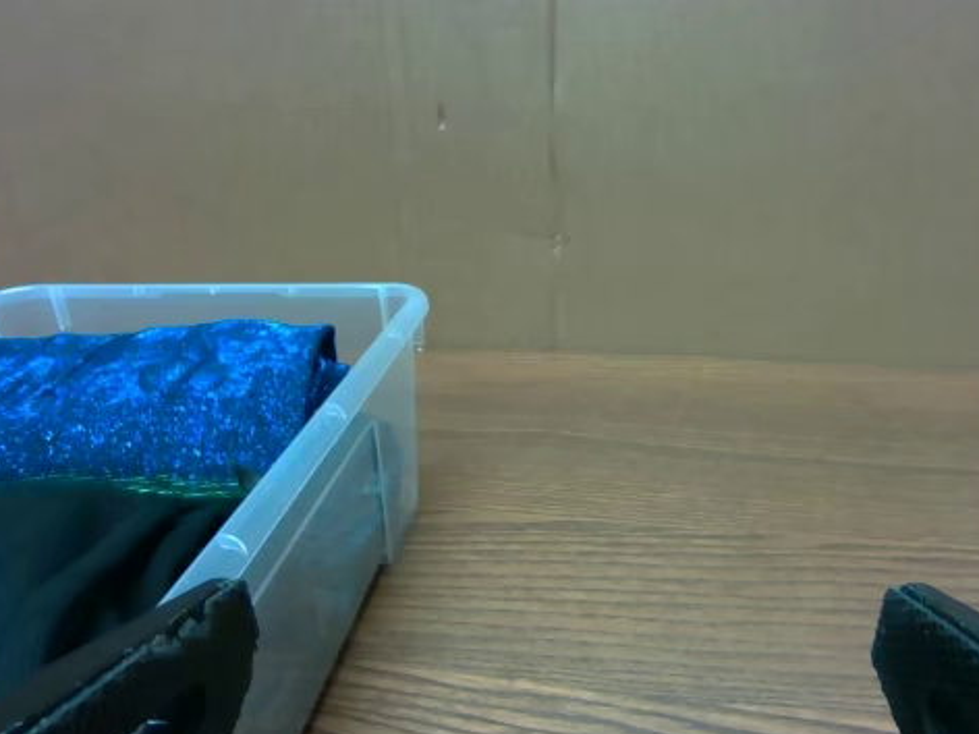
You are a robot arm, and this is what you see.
Give the along-axis distance from the fingertip plane to the black garment near column 42, row 558. In inches, please. A rough figure will do.
approx. 3 in

Quick one: fingertip distance to the sequined cloth near column 166, row 405 in inches? A rough figure will do.
approx. 11 in

side-to-side offset of the black garment near column 42, row 558 from fingertips
In inches, please. A rough figure will do.
left by 6 in

